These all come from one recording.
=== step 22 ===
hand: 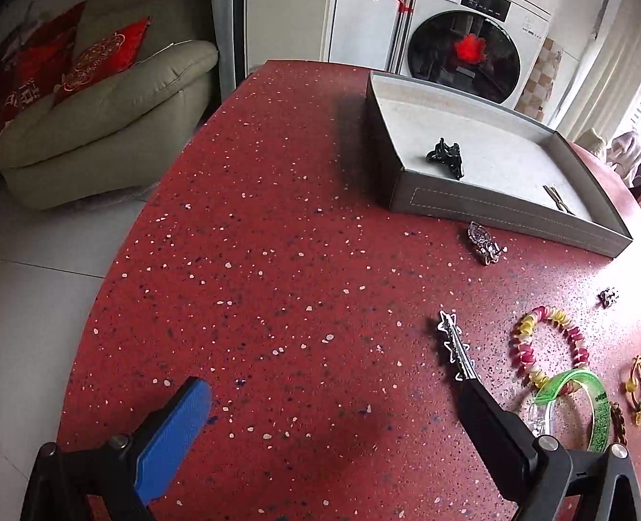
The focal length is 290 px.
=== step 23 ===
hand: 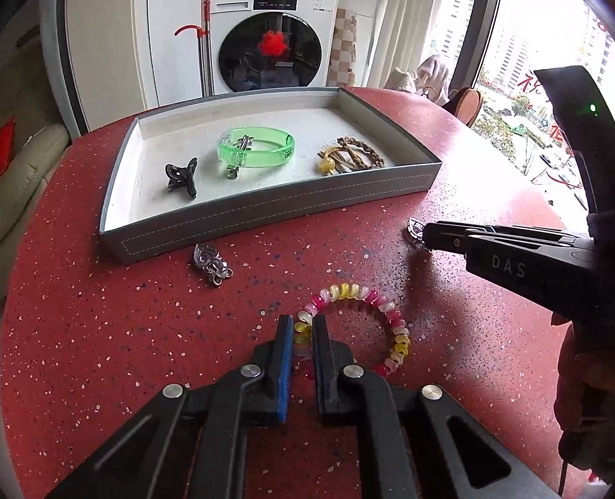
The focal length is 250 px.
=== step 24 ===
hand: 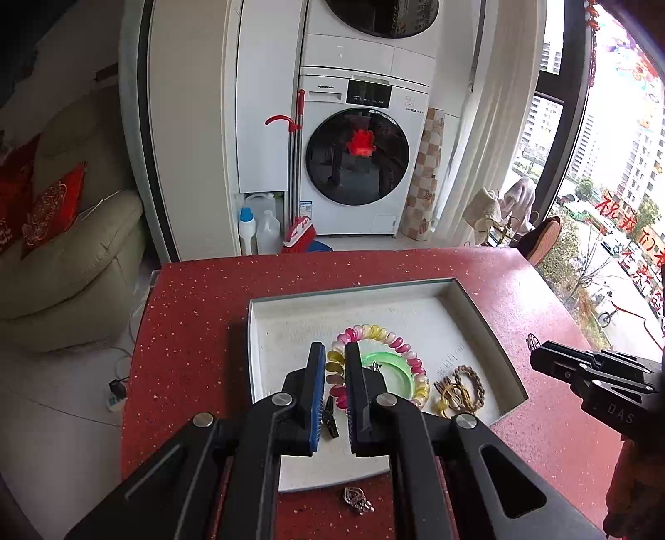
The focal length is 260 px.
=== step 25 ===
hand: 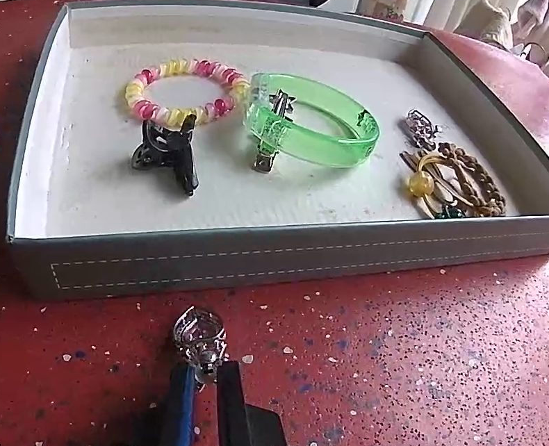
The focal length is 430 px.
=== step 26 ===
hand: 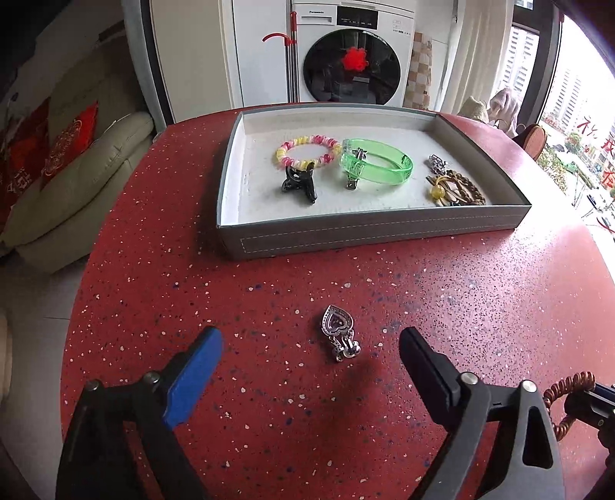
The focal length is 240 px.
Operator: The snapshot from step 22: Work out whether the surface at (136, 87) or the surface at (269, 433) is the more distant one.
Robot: The surface at (136, 87).
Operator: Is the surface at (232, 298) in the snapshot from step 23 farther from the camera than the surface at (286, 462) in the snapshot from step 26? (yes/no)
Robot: Yes.
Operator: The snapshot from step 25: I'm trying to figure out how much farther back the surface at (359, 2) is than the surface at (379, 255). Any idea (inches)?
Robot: Around 44.1 in.
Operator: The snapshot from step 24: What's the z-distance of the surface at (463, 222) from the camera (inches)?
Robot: Around 47.1 in.
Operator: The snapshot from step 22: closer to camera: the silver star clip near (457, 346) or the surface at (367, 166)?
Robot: The silver star clip near (457, 346).
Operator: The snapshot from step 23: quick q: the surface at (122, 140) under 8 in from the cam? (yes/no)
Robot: No.
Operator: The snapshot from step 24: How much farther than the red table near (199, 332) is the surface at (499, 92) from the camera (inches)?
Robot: Around 16.9 in.
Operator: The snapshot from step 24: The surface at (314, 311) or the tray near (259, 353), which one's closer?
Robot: The tray near (259, 353).
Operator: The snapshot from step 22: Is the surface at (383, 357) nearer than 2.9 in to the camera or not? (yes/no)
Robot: No.
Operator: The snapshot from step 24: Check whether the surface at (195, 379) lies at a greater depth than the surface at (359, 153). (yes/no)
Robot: No.
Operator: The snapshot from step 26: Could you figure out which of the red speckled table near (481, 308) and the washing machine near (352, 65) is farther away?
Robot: The washing machine.
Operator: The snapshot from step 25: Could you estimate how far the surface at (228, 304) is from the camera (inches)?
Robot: Around 6.3 in.
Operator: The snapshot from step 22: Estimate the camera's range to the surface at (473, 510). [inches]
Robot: Around 3.6 in.
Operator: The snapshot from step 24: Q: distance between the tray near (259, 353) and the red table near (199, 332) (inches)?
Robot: Around 3.5 in.
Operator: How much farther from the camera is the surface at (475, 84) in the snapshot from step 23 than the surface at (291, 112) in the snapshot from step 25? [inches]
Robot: 23.3 in.
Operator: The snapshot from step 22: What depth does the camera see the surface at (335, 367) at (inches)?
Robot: Around 5.3 in.
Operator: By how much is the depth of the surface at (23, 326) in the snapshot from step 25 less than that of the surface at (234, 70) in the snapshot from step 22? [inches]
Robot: 28.9 in.
